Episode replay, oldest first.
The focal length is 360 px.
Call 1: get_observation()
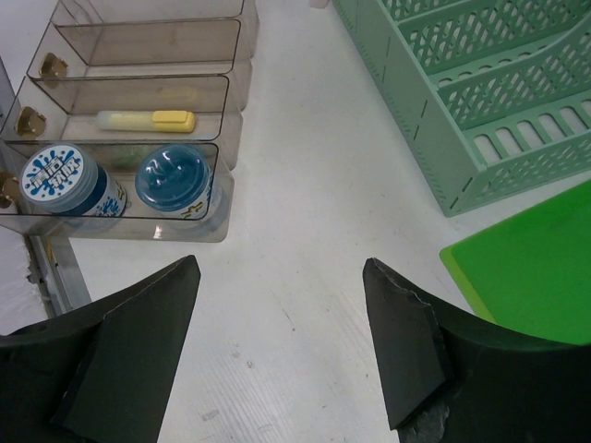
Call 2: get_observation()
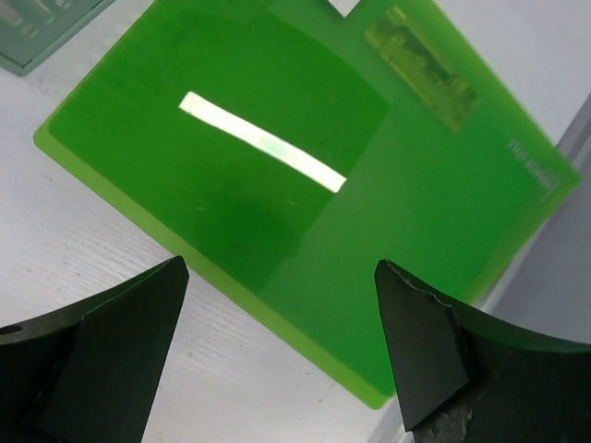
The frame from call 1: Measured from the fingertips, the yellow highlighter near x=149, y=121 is 33.1 centimetres away.
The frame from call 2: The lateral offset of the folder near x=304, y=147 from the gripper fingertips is 1.2 centimetres right.
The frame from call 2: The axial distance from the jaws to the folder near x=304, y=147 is 12.1 centimetres.
